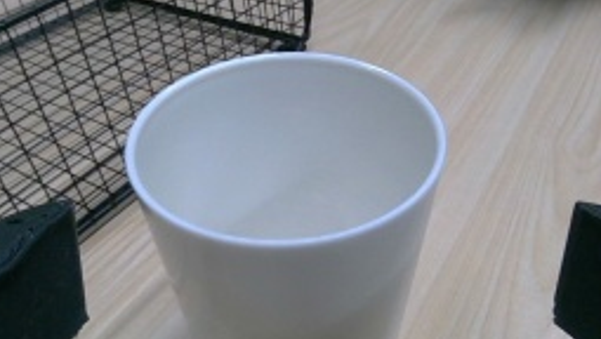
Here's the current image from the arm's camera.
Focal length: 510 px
Can you tell how much farther the camera is from the spot at (236,104) than from the cup at pixel (288,246)? Reply in plain English.
The spot at (236,104) is 5.8 centimetres farther back.
